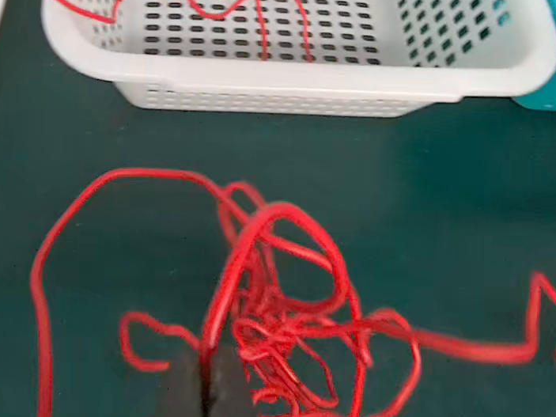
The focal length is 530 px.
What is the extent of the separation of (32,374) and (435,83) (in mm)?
242

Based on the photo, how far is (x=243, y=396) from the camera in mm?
89

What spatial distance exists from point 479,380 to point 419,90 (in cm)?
15.9

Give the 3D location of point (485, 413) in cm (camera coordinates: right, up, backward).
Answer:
(10.5, -9.6, -33.0)

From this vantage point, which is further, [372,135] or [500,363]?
[372,135]

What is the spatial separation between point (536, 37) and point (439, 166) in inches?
4.16

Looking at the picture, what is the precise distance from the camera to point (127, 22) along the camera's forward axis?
34.0 centimetres

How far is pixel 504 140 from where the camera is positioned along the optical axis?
0.388 m

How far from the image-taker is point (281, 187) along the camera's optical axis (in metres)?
0.341

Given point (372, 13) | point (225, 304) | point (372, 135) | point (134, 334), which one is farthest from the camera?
point (372, 13)

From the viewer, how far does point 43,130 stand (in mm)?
314

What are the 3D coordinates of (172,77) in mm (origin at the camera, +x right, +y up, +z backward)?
(-49, 55, -232)

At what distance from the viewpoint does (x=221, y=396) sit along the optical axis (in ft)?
0.287

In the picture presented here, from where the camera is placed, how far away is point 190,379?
9.1 centimetres

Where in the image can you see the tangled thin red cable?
[294,328]

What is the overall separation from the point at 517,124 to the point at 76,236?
0.997 ft

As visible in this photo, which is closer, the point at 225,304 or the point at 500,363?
the point at 225,304

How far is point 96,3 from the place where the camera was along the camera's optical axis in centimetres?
27.6
